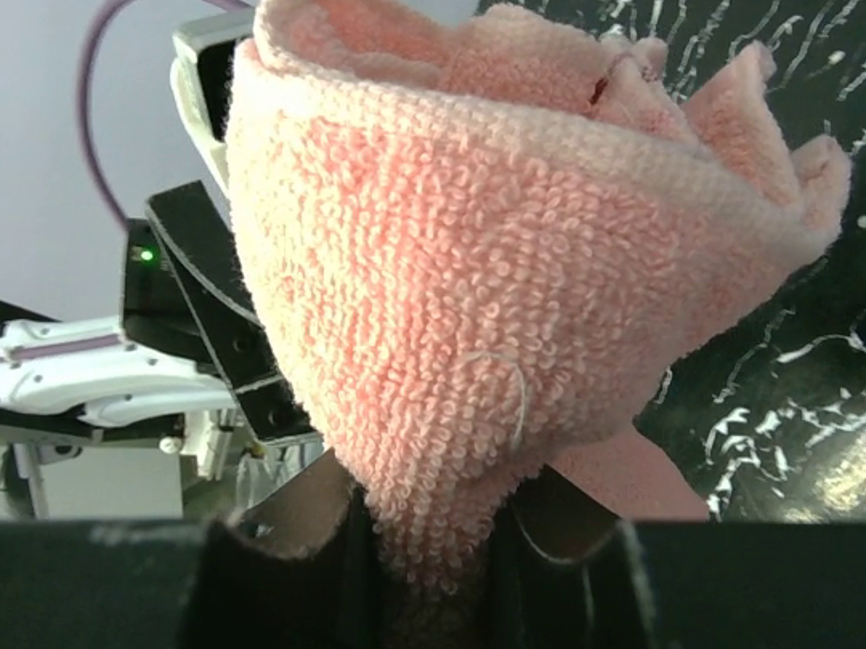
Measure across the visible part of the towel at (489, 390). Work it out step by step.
Actual size ≈ 8.7 cm
Edge pixels: (449, 601), (561, 24)
Apparent size = √((561 - 449)² + (601 - 24)²) = 588 px
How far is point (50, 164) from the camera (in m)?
0.647
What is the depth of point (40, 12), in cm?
56.5
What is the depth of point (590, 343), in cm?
7.9
